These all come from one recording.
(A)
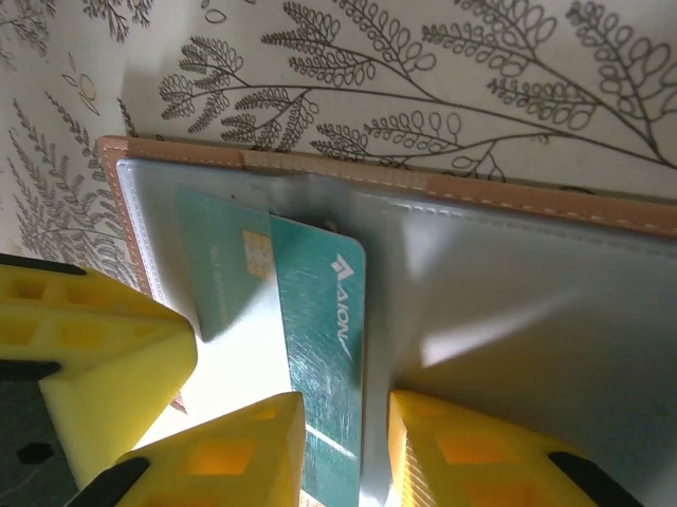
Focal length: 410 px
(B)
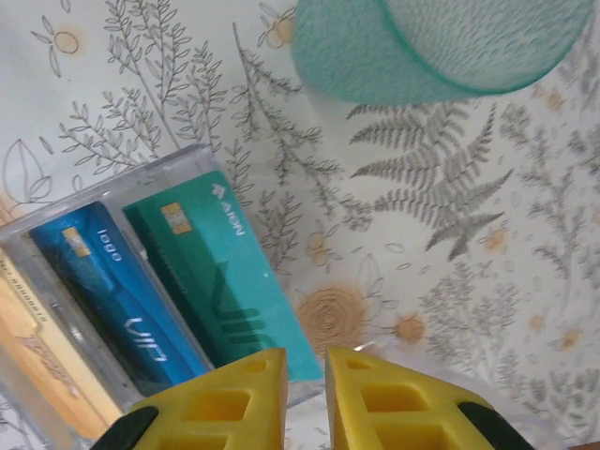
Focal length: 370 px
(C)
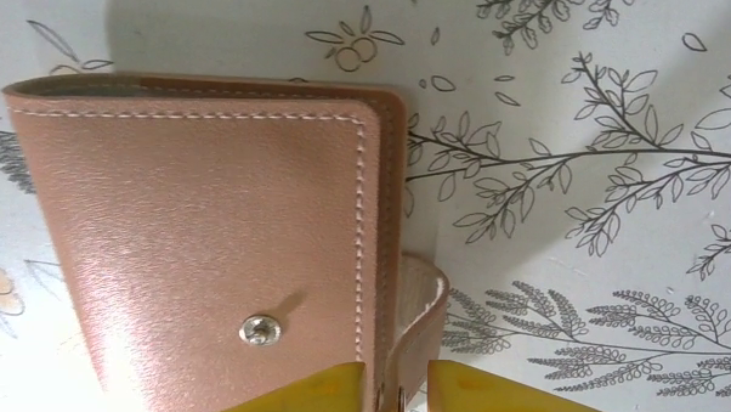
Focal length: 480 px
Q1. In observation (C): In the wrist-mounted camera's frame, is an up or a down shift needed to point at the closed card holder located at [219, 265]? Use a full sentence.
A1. As shown by the wrist cam, the gripper reaches the closed card holder located at [219, 265] in aim by moving up.

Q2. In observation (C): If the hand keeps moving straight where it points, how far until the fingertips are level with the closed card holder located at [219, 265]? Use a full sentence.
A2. The forward distance from the fingertips along the approach axis to the closed card holder located at [219, 265] is 1.4 centimetres.

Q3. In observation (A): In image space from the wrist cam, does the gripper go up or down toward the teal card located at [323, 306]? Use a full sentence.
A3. In the camera picture, the vertical way to aim at the teal card located at [323, 306] is up.

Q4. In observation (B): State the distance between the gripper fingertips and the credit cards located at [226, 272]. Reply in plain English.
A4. Distance from the fingertips to the credit cards located at [226, 272]: 4.9 centimetres.

